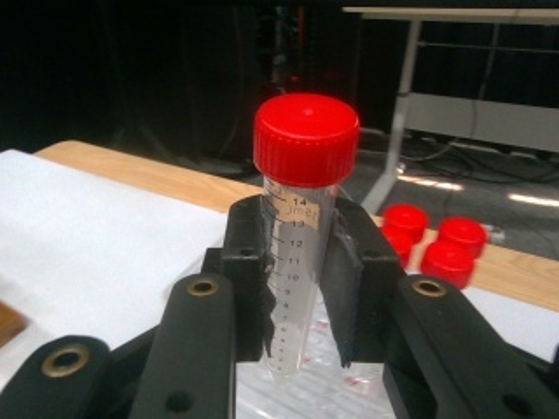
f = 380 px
<question>From where the camera is, is the red cap located at 304,137 the more distant one compared to the surface at 224,205?</question>
<answer>nope</answer>
<question>Could you figure out which of the surface at 2,323 and the surface at 93,56 is farther away? Answer in a sentence.</question>
<answer>I'd go with the surface at 93,56.</answer>
<question>Is the surface at 98,51 less than 60 cm from the camera?</question>
<answer>nope</answer>
<question>Estimate depth: the surface at 505,126. No need to be exact. Tell me briefly.</question>
<answer>143 cm from the camera.</answer>
<question>Looking at this photo, what's the depth of the surface at 186,189? No need to be exact. Answer in a sentence.</question>
<answer>I'd estimate 50 cm.</answer>
